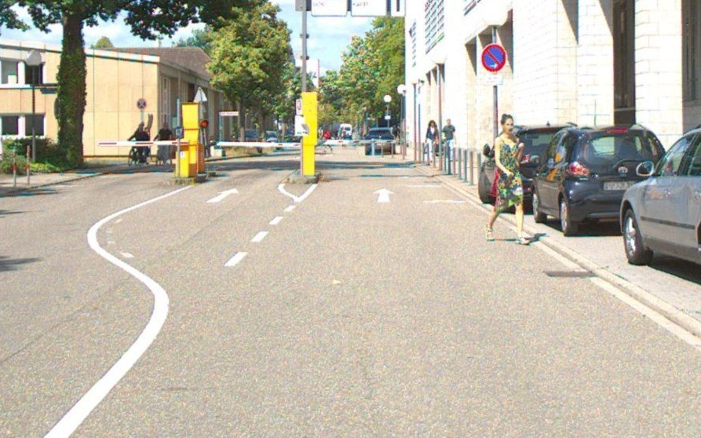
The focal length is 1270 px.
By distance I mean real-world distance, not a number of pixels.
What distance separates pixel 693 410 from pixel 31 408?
362 centimetres

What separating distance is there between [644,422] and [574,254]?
8.55 m

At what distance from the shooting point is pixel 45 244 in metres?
17.2

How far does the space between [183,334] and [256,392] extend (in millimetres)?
1966

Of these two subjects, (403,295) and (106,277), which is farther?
(106,277)

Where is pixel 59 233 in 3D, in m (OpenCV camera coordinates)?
(-4.34, 0.21, 18.96)

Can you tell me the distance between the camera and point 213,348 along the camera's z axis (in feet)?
29.1

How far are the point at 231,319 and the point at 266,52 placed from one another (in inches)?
2687

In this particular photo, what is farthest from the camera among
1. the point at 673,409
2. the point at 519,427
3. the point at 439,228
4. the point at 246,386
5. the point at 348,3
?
the point at 348,3

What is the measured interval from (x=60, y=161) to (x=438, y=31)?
29.8 m

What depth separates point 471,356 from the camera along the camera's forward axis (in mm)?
8622

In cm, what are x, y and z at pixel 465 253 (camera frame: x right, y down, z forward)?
(143, 40, 1573)

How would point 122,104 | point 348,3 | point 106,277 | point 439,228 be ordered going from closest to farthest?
point 106,277
point 439,228
point 348,3
point 122,104

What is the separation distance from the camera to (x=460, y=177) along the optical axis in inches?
1423

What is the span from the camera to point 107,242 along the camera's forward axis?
17.2m

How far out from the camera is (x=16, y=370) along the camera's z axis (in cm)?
801

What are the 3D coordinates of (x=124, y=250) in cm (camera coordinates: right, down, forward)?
(-285, 37, 1605)

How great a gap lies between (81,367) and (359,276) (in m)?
5.49

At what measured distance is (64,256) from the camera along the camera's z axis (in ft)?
50.4

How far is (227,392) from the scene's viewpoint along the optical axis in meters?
7.40

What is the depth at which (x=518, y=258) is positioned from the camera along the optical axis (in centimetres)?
1505

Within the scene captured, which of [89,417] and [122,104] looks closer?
[89,417]

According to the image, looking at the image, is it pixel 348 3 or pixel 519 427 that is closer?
pixel 519 427
